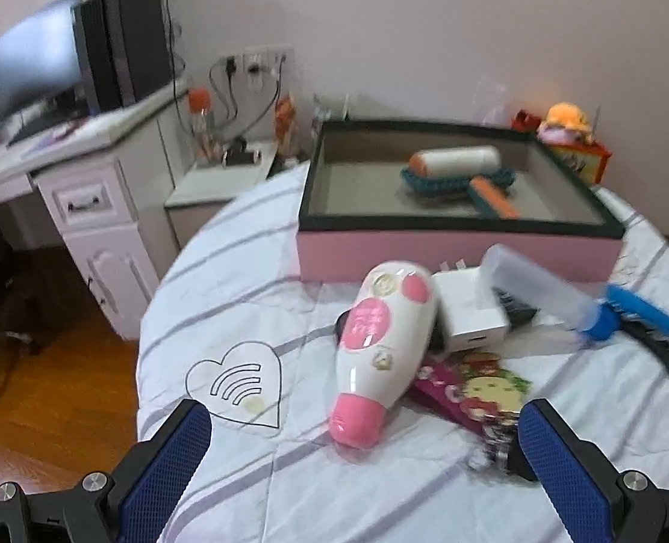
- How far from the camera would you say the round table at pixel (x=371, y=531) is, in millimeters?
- ~146 mm
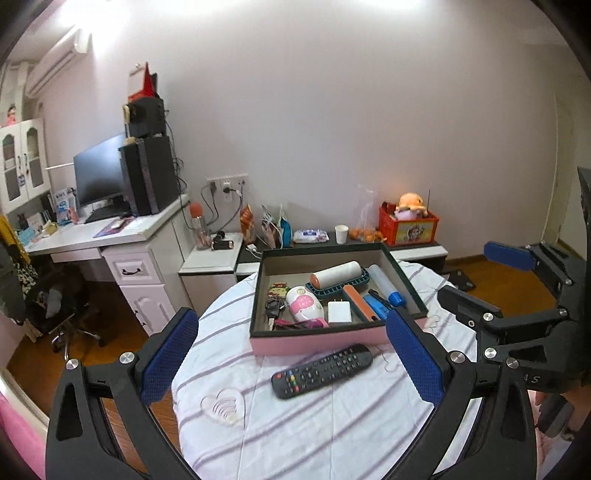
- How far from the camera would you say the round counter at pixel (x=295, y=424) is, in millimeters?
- ~217 mm
